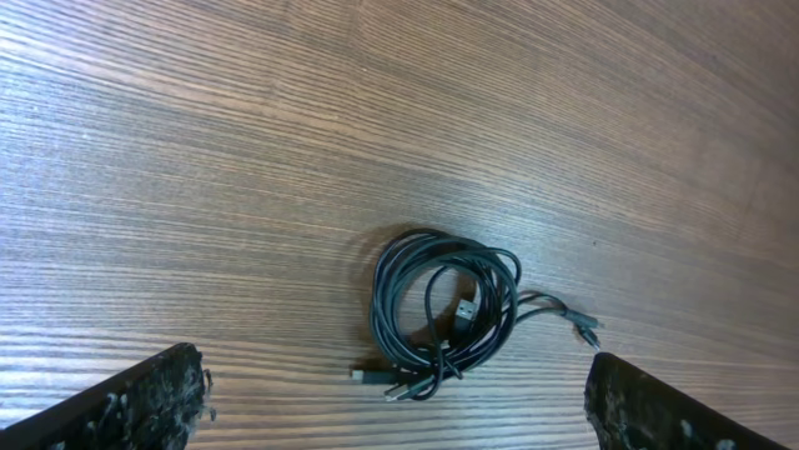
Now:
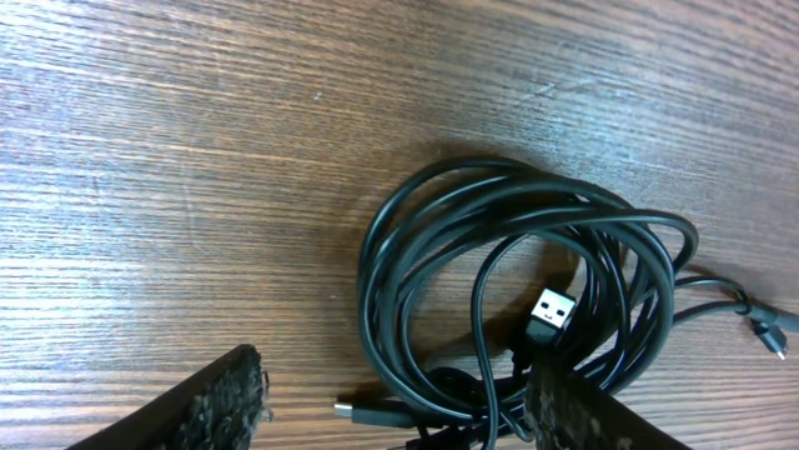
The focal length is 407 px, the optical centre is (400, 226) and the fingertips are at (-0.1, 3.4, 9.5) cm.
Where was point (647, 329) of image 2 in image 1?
[505, 318]
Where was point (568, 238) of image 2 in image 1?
[466, 268]
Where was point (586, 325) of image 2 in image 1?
[483, 316]
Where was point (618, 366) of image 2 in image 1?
[491, 344]
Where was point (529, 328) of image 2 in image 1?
[455, 322]
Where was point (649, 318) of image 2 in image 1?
[507, 312]
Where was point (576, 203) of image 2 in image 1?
[468, 248]
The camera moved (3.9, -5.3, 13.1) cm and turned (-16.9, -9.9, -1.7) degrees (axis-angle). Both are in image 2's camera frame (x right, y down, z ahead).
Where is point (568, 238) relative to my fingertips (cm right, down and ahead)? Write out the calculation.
In image 1: (466, 268)
Lens distortion: small
With the camera's turn undone = (466, 268) rotated by (16.9, 9.9, 1.7) degrees = (543, 149)
Shift in y = 149 - 238 = -89 px
Pixels from centre = 149 - 226 = -77 px
Depth = (focal length * move down - pixels from centre * move ahead) / shift = (407 * (-5.3) - (-77) * 13.1) / (-89) = (-2157.1 - (-1008.7)) / (-89) = -1148.4 / (-89) = 12.9 cm
Right of the camera = (x - centre x) * depth / focal length = (568 - 400) * 12.9 / 407 = 5.3 cm
Down from the camera = (y - centre y) * depth / focal length = (238 - 226) * 12.9 / 407 = 0.4 cm
Offset = (right, down, depth) - fingertips = (5.3, 0.4, 12.9) - (-0.1, 3.4, 9.5) = (5.4, -3.0, 3.4) cm
Would the fingertips close on that exact spot? no
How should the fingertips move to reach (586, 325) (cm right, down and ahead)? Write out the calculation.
In image 1: (483, 316)
Lens distortion: small
With the camera's turn undone = (483, 316) rotated by (16.9, 9.9, 1.7) degrees = (556, 199)
Shift in y = 199 - 325 = -126 px
Pixels from centre = 199 - 226 = -27 px
Depth = (focal length * move down - pixels from centre * move ahead) / shift = (407 * (-5.3) - (-27) * 13.1) / (-126) = (-2157.1 - (-353.7)) / (-126) = -1803.4 / (-126) = 14.3 cm
Right of the camera = (x - centre x) * depth / focal length = (586 - 400) * 14.3 / 407 = 6.5 cm
Down from the camera = (y - centre y) * depth / focal length = (325 - 226) * 14.3 / 407 = 3.5 cm
Offset = (right, down, depth) - fingertips = (6.5, 3.5, 14.3) - (-0.1, 3.4, 9.5) = (6.6, 0.1, 4.8) cm
Would the fingertips close on that exact spot? no
